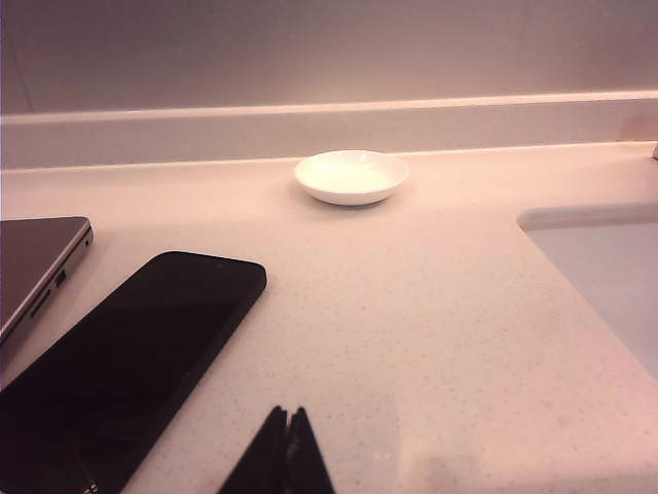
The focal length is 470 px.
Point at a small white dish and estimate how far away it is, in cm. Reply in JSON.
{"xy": [353, 176], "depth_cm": 44.1}
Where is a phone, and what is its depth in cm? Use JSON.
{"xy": [134, 351], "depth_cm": 23.7}
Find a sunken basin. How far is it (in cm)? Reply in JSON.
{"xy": [607, 268], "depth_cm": 31.9}
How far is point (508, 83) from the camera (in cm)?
50.9
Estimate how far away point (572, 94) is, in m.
0.521
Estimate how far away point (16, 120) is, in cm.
46.4
